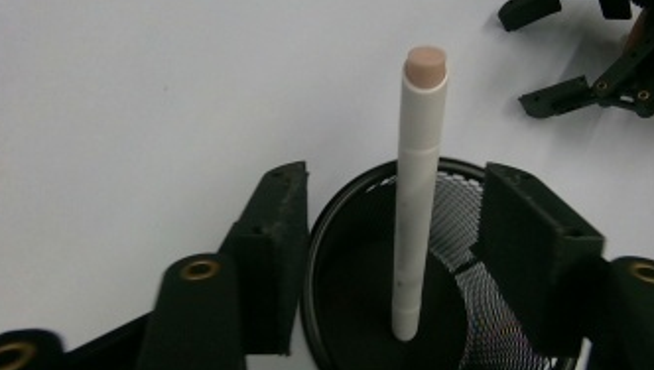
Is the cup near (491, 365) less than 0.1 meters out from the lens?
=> No
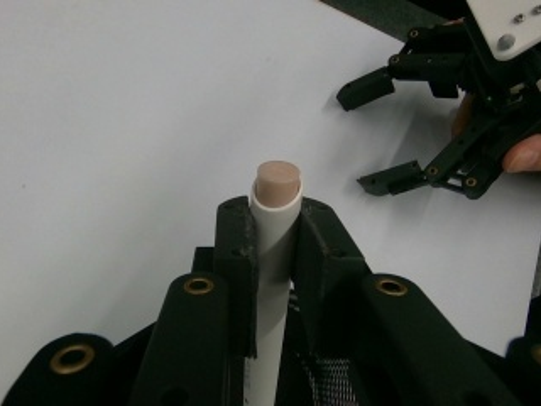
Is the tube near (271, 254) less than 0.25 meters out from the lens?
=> Yes
